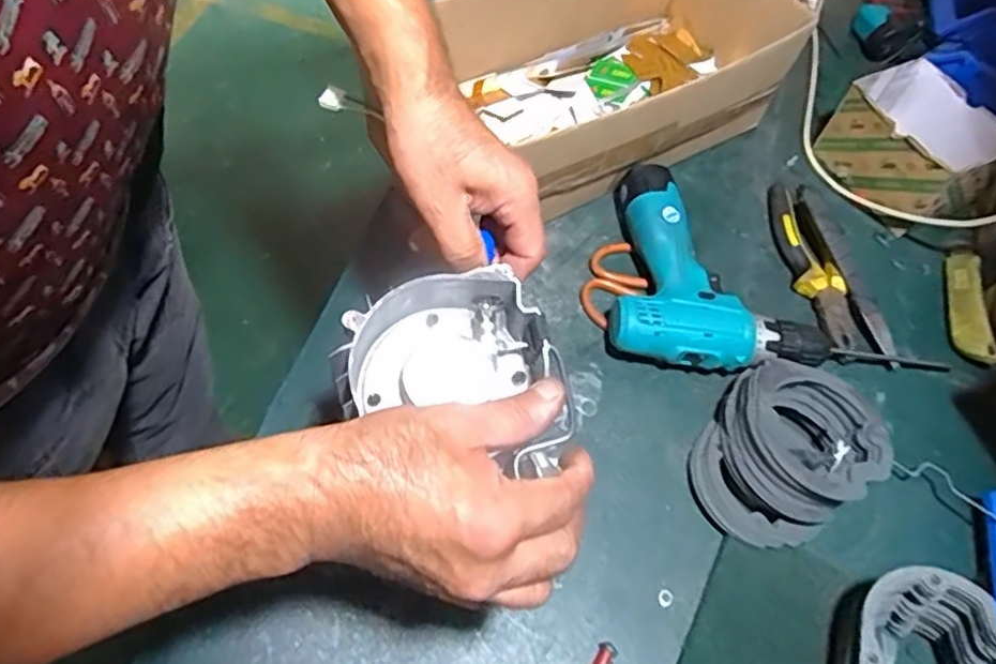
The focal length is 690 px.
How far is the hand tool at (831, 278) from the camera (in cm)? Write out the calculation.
Edges: (778, 182), (862, 351)
Actual size across the view ≈ 18.3 cm
Size in pixels = √((862 − 778)² + (351 − 182)²) = 189 px
Depth = focal length × actual size / size in pixels = 690 × 18.3 / 189 = 66.8 cm
